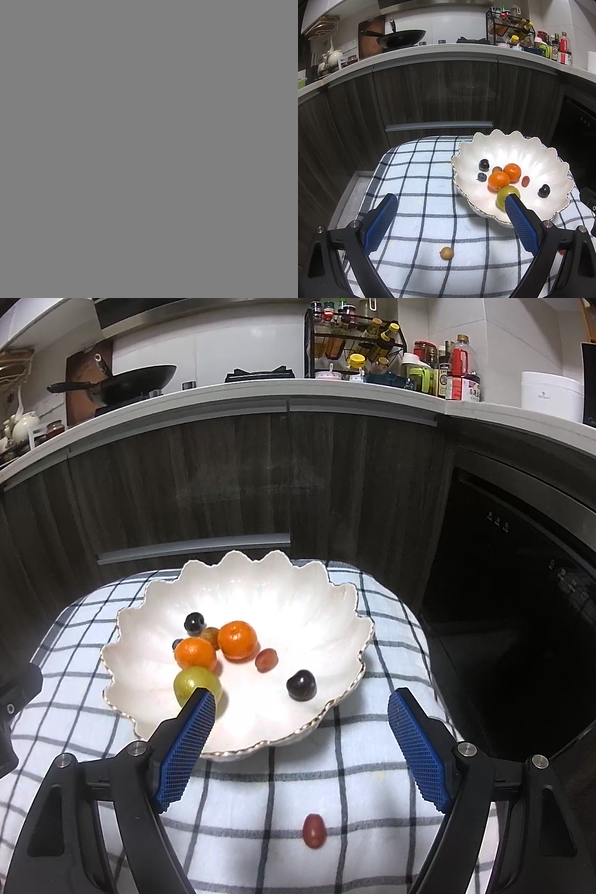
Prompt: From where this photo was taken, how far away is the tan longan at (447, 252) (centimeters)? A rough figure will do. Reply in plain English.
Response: The distance from the camera to the tan longan at (447, 252) is 18 cm.

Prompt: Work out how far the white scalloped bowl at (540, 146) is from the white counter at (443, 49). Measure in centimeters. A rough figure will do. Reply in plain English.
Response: distance from the white scalloped bowl at (540, 146) to the white counter at (443, 49) is roughly 52 cm

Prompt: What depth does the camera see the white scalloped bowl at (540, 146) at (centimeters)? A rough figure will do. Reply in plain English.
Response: From the viewpoint of this photo, the white scalloped bowl at (540, 146) is 33 cm away.

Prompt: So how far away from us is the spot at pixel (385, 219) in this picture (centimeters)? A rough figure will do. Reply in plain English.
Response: Seen from the camera, the spot at pixel (385, 219) lies at a depth of 8 cm.

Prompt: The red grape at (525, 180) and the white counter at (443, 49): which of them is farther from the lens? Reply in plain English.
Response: Measured from the camera, the farther of the red grape at (525, 180) and the white counter at (443, 49) is the white counter.

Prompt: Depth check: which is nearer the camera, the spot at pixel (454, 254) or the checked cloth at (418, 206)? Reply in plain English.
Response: Out of the spot at pixel (454, 254) and the checked cloth at (418, 206), closest to the camera is the spot at pixel (454, 254).

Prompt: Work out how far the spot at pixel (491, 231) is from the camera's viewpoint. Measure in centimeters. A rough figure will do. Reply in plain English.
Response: Measured from the camera, the spot at pixel (491, 231) is 22 cm away.

